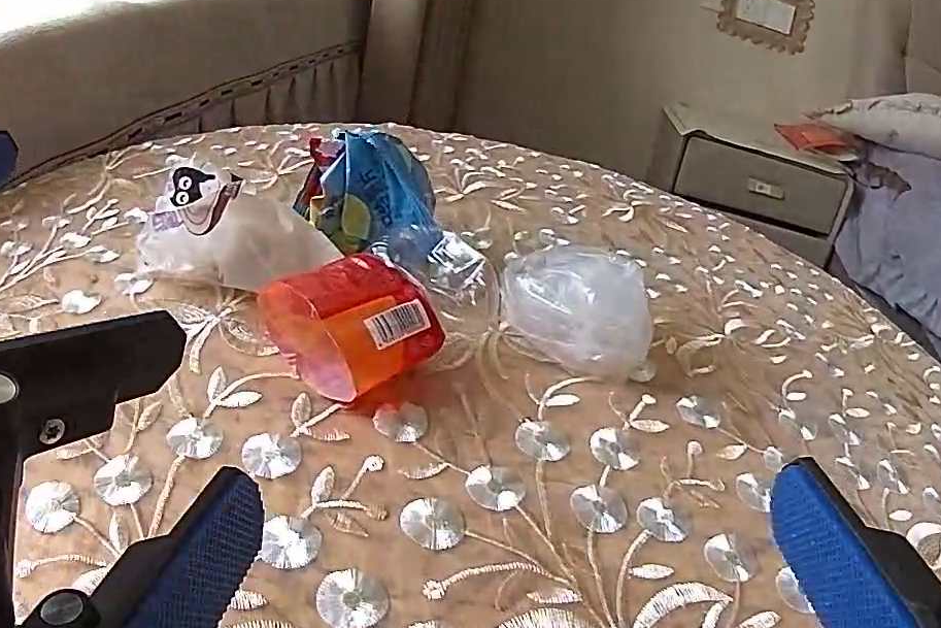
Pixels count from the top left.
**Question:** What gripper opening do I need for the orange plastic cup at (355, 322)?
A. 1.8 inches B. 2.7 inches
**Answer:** B

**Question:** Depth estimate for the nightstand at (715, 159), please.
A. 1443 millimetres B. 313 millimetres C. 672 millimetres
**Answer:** A

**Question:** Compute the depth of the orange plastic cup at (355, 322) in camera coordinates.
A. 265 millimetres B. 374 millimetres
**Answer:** A

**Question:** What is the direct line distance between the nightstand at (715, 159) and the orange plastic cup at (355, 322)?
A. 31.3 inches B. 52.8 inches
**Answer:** B

